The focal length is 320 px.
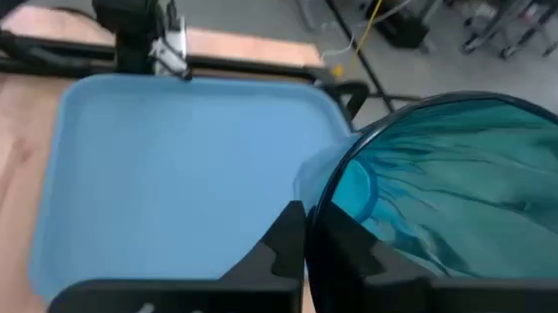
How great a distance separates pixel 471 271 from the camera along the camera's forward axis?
135 mm

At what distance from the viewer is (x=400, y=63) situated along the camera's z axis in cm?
250.1

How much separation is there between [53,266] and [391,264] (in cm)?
36.8

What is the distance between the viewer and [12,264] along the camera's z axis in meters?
0.31

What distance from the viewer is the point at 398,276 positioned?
0.193 ft

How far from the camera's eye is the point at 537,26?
3.08 m

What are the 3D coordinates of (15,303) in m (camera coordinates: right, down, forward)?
(-0.249, 0.139, 0.295)

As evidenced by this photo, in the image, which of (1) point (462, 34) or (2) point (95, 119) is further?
(1) point (462, 34)

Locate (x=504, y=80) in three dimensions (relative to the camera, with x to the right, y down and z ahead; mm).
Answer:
(1997, -670, 2862)

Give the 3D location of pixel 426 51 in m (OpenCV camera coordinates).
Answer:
(1.263, -0.904, 2.768)

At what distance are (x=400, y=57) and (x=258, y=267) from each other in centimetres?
279.4

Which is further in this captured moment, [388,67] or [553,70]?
[553,70]

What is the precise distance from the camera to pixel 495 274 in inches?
5.17

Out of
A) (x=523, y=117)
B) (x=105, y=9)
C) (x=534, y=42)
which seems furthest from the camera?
(x=534, y=42)

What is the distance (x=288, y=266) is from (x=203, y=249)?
34.2 cm

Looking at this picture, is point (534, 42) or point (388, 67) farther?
point (534, 42)

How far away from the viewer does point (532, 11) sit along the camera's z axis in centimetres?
298.3

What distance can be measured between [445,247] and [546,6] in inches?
155.27

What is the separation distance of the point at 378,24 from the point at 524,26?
157.3cm

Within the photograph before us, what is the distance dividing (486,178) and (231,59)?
0.52 m

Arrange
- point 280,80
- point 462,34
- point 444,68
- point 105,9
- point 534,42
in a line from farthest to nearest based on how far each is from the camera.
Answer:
point 534,42
point 462,34
point 444,68
point 280,80
point 105,9

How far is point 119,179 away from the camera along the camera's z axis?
15.76 inches

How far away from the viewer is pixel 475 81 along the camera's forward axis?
105.38 inches
